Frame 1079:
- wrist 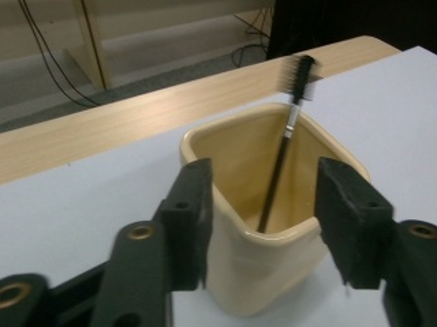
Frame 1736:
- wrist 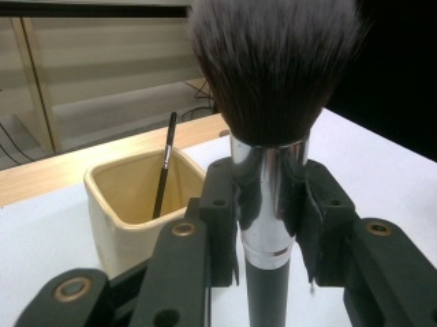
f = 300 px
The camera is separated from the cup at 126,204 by 0.268 m.
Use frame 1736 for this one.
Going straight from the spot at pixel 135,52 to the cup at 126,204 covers 1.420 m.
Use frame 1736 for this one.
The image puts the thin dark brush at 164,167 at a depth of 0.253 m.
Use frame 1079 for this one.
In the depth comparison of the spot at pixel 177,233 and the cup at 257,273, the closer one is the spot at pixel 177,233.
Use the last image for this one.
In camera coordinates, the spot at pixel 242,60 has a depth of 0.065 m.
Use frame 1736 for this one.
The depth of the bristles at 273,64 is 0.064 m.
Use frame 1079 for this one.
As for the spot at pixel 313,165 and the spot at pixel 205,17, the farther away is the spot at pixel 205,17.
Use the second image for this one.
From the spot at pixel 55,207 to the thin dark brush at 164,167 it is 0.163 m.
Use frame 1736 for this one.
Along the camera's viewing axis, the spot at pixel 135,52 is 1.514 m out.
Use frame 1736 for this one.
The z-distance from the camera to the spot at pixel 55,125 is 1.432 m.
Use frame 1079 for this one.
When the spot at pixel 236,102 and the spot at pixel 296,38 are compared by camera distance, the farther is the spot at pixel 296,38.
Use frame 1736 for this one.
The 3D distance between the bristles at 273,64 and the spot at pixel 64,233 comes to 0.309 m.
